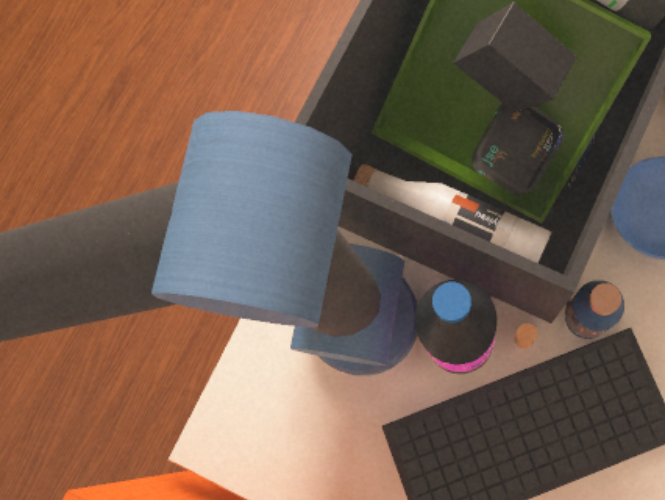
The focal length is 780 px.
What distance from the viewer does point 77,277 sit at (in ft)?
1.672

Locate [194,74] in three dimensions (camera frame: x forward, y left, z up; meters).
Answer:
(1.914, 0.322, 0.418)

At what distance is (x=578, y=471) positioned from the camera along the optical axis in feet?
2.704

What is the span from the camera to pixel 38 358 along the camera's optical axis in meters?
1.828

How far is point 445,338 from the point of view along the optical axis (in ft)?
2.212

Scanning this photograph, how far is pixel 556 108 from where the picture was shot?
84.5 centimetres

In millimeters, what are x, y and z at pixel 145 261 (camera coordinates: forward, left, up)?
(483, 109, -7)

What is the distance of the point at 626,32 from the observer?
2.591 feet

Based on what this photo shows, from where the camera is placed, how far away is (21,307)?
0.539 metres

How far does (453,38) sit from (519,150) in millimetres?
144

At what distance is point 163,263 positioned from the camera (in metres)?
0.461

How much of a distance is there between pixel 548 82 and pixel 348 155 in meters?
0.353

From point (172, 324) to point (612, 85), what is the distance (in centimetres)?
121.9

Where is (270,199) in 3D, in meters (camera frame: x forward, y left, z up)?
(0.441, 0.033, 0.028)

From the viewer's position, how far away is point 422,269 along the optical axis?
917mm
